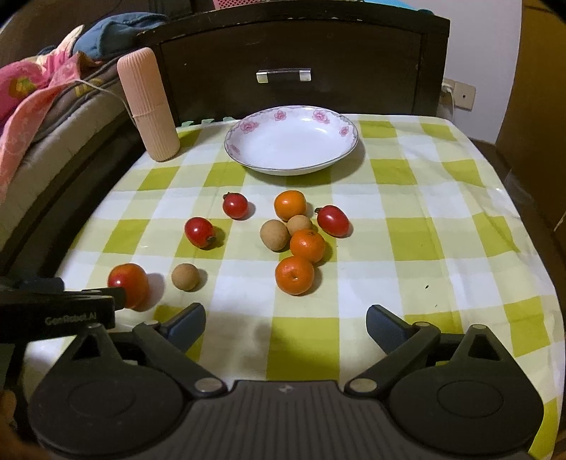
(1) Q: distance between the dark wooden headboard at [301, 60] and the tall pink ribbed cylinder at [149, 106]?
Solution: 0.253 metres
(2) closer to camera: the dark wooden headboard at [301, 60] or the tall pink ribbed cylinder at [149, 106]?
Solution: the tall pink ribbed cylinder
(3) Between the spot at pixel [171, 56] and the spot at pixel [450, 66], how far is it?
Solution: 0.805 metres
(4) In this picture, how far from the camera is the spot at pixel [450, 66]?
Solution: 0.570 metres
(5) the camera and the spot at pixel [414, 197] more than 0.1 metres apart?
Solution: yes
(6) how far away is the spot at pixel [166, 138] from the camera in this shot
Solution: 0.361 metres
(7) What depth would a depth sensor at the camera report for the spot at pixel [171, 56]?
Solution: 0.360 metres
